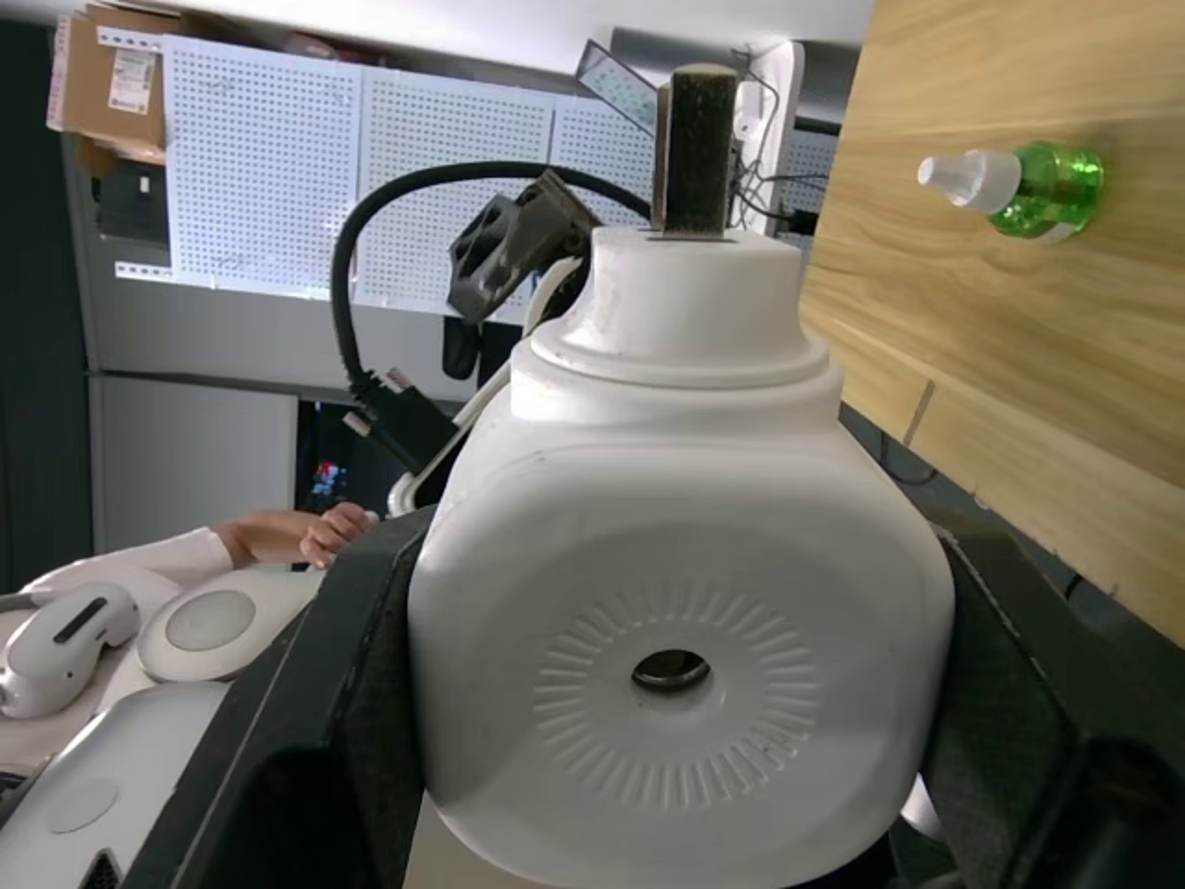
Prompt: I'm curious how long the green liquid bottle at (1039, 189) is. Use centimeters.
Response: 8.2cm

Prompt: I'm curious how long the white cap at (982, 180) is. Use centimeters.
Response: 4.6cm

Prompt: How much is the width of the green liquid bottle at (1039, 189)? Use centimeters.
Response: 3.8cm

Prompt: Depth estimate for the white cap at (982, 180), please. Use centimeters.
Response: 33.7cm

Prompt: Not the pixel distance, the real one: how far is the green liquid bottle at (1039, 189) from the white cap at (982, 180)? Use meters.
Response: 0.029m

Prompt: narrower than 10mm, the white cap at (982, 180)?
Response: No

